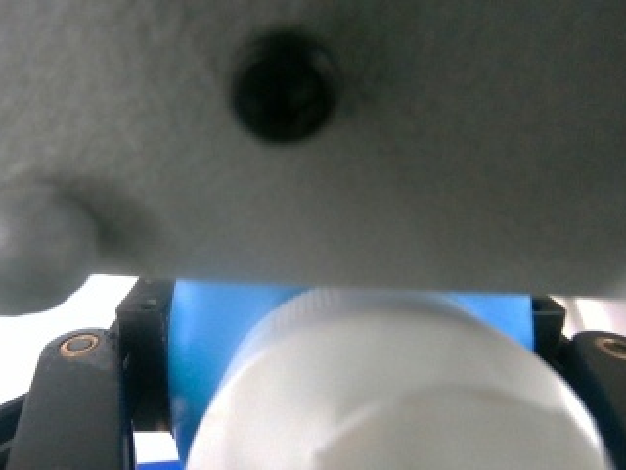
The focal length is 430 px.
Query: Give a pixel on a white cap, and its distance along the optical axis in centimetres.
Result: (392, 390), 5.4cm
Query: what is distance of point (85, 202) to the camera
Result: Approx. 4.8cm
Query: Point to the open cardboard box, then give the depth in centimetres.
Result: Not in this picture
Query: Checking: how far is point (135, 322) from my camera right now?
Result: Approx. 8.4cm
